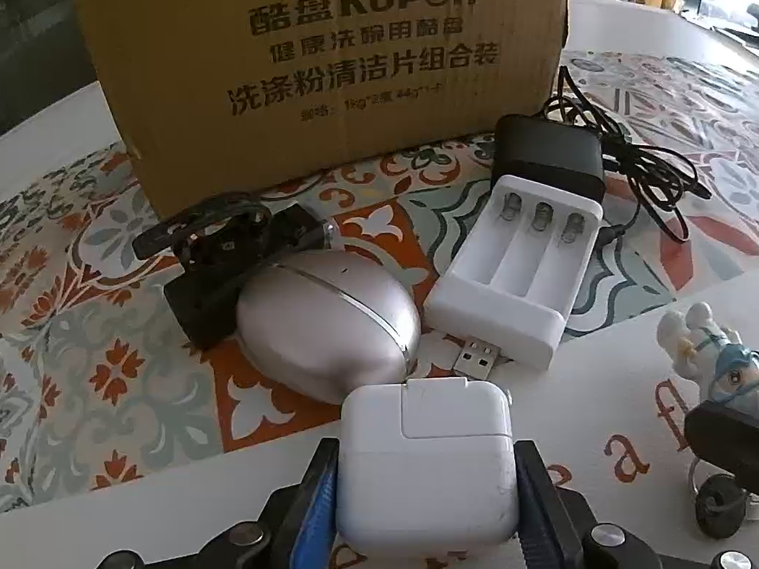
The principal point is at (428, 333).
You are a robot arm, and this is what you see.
**Taking the camera as the origin, where is the black adapter? Express it as x, y, z in cm along x forward, y left, z up.**
[18.0, -5.6, 8.4]

**Give me the signed offset of the white battery charger from the camera along each of the axes x forward, y left, z up, in cm.**
[16.0, -3.5, 2.7]

